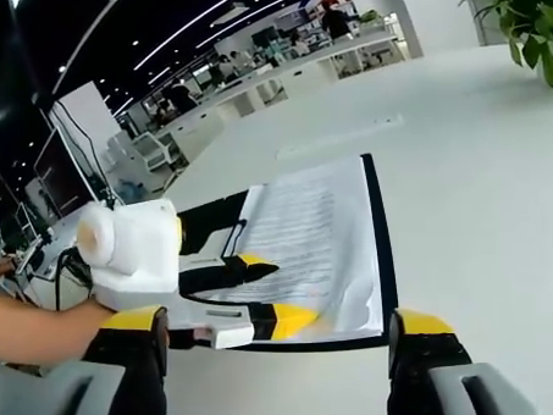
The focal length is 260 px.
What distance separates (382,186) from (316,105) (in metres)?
0.55

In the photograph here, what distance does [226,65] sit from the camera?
16.392 ft

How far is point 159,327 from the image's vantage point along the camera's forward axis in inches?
4.76

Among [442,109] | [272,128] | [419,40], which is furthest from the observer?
[419,40]

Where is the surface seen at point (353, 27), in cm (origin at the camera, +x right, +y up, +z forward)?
(144.0, 332.4, 377.4)

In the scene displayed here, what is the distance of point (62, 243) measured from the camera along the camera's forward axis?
506mm

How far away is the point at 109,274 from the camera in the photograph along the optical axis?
13.8 cm

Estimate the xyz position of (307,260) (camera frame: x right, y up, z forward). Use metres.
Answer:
(0.034, -0.059, 0.281)

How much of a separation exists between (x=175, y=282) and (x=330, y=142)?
0.45 meters

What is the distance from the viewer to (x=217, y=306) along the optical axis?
191 mm

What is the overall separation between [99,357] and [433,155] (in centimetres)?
42.5

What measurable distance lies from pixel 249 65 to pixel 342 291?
5.84 metres

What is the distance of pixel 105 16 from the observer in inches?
83.72

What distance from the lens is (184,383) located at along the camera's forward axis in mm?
220

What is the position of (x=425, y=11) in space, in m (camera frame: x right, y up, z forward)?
(1.488, 1.926, 1.670)

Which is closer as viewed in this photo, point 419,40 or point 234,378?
point 234,378

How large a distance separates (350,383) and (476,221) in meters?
0.20

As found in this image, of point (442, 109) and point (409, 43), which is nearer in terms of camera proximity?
point (442, 109)

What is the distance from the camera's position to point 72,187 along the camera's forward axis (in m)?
0.55

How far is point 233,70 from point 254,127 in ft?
16.44

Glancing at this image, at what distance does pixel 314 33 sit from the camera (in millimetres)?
4067

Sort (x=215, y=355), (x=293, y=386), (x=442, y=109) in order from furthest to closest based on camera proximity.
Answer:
(x=442, y=109)
(x=215, y=355)
(x=293, y=386)
